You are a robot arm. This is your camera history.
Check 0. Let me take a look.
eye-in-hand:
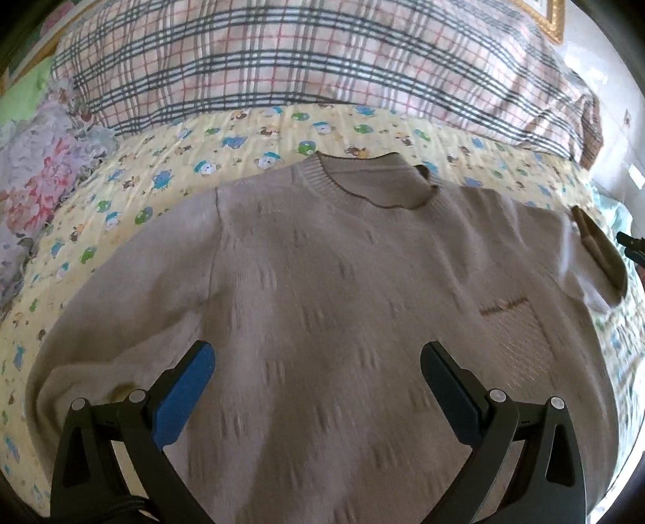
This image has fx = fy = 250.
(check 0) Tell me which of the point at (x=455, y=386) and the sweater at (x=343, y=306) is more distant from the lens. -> The sweater at (x=343, y=306).
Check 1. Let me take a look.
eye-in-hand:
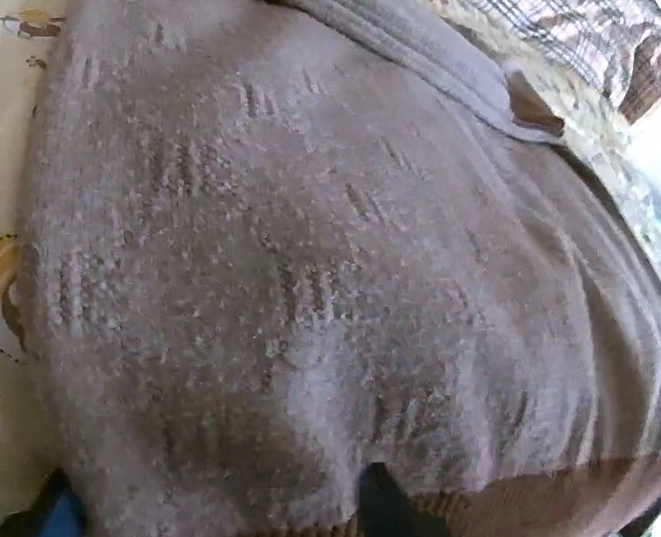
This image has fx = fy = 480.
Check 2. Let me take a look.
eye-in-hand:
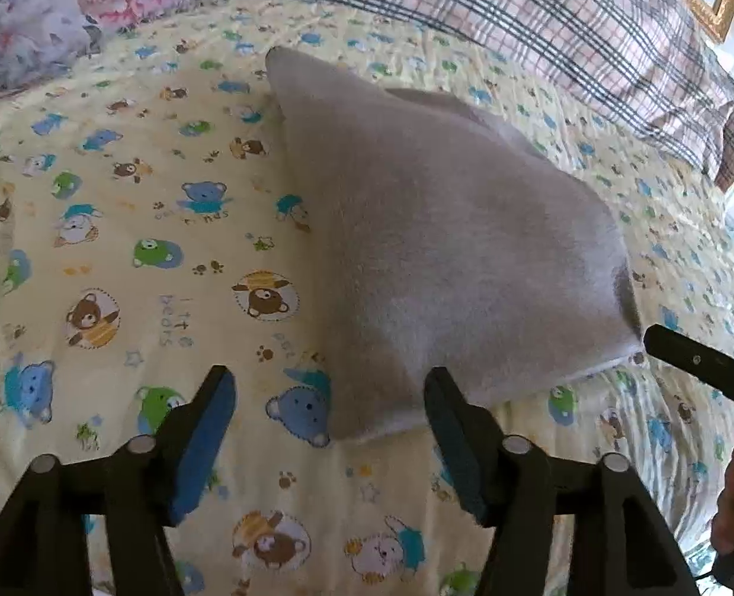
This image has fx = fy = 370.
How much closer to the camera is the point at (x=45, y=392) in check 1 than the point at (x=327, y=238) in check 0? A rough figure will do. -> 13 centimetres.
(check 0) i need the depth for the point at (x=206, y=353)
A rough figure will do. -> ~10 centimetres.
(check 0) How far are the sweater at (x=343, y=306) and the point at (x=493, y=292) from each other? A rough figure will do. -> ~16 centimetres.
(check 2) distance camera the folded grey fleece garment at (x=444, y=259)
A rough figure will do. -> ~15 centimetres.
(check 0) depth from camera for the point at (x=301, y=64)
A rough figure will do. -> ~29 centimetres.
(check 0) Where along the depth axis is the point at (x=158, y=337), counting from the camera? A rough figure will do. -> ~14 centimetres.
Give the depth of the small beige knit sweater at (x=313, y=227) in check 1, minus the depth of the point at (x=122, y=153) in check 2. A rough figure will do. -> -7 centimetres.
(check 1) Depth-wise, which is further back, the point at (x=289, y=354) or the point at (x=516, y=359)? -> The point at (x=516, y=359).
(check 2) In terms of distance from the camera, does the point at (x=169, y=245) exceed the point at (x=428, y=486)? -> Yep.
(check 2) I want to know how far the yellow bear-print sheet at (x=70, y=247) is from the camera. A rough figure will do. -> ~15 centimetres.
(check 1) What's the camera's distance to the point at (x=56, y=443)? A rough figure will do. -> ~8 centimetres.
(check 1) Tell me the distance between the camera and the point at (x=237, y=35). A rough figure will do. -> ~19 centimetres.
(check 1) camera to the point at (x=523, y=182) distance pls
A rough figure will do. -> ~33 centimetres.
